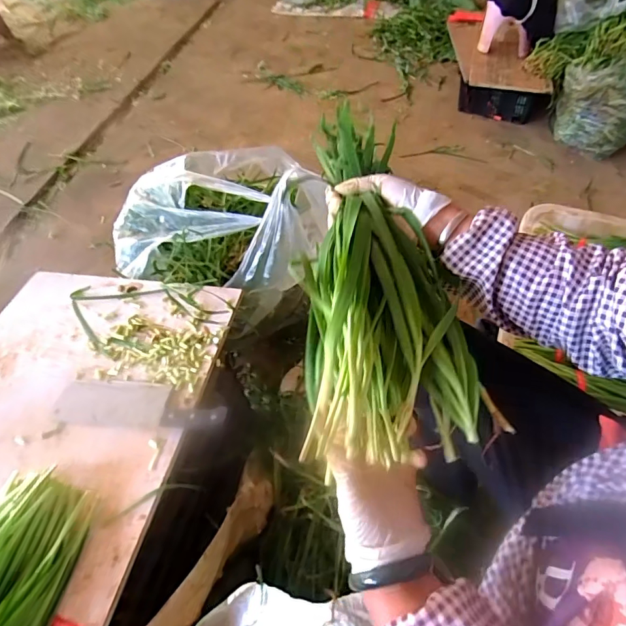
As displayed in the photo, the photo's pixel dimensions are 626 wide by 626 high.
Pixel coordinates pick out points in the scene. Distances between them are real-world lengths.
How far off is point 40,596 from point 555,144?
7.058ft

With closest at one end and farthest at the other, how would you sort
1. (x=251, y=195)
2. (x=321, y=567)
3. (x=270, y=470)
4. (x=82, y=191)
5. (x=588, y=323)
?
(x=588, y=323) < (x=321, y=567) < (x=270, y=470) < (x=251, y=195) < (x=82, y=191)

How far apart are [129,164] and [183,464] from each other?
145.5 cm

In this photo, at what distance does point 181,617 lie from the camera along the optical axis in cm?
58.8

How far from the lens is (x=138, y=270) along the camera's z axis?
92.3cm

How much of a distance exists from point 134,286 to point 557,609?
807 millimetres

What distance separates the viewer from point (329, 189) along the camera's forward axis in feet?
1.698

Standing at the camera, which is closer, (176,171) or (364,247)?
(364,247)

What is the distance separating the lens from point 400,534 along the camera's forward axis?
14.03 inches

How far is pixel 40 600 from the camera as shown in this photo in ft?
1.794

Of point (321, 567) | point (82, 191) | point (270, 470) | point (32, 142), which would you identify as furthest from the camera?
point (32, 142)

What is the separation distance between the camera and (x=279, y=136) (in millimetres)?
1885

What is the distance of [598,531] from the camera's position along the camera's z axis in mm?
327

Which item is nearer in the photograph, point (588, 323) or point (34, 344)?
point (588, 323)

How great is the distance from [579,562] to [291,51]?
2859 mm

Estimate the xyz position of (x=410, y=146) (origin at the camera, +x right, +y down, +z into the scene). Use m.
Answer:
(0.436, -0.737, 1.772)

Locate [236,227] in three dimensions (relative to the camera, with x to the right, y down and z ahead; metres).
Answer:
(-0.150, -0.186, 0.923)

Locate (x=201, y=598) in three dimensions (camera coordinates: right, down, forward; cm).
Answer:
(-13.5, 36.6, 60.0)

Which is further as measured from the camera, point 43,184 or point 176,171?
point 43,184

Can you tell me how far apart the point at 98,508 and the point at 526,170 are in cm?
173.9

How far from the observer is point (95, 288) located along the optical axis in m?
0.878

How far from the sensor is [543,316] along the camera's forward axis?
409 millimetres

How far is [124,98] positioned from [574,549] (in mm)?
2486
